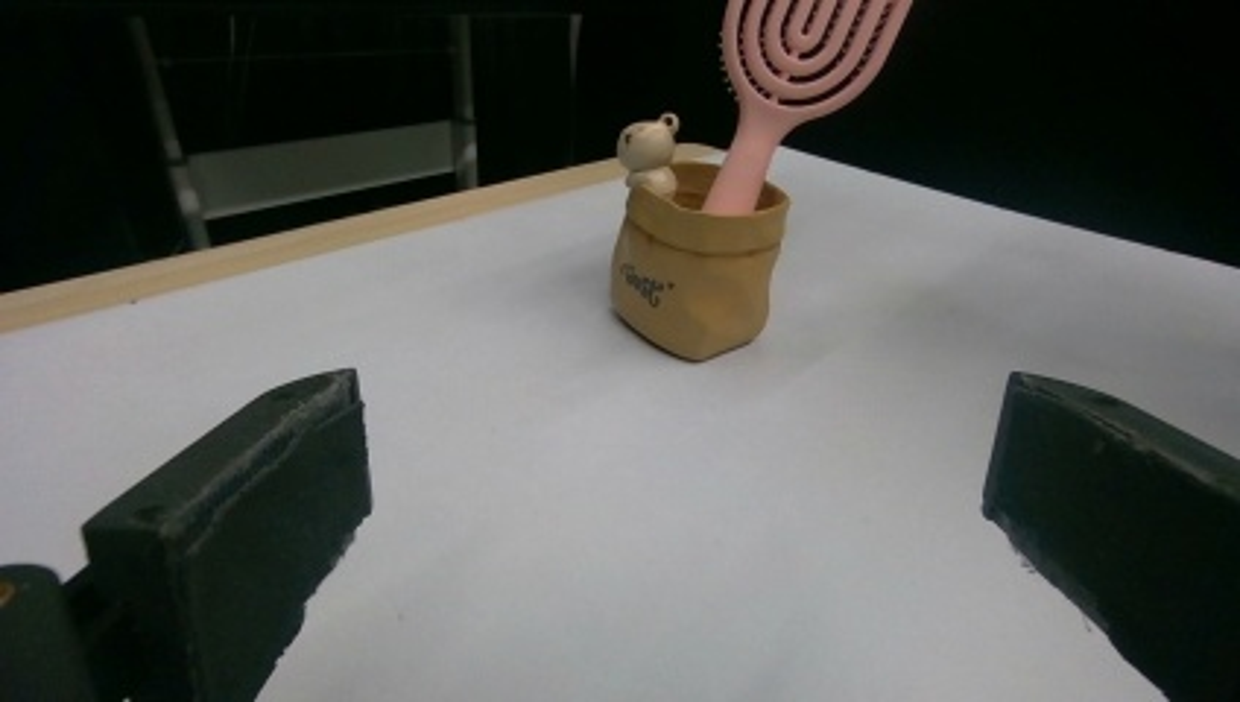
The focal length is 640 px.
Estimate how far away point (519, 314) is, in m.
0.343
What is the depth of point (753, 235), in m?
0.282
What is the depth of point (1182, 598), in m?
0.060
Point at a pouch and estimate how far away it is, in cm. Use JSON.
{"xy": [697, 264], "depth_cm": 28.6}
